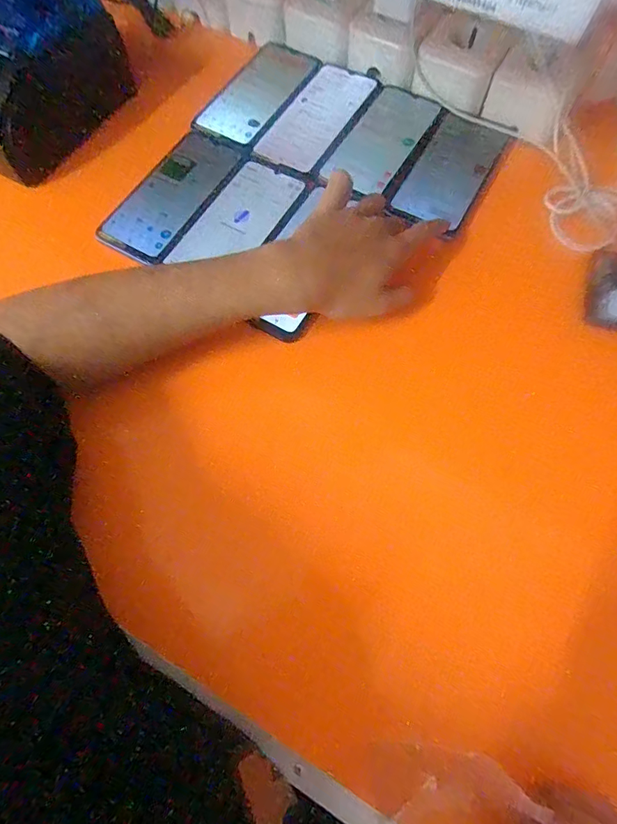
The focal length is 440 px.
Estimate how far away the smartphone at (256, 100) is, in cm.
49.8
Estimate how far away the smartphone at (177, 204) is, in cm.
44.7
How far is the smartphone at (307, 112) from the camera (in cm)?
47.7
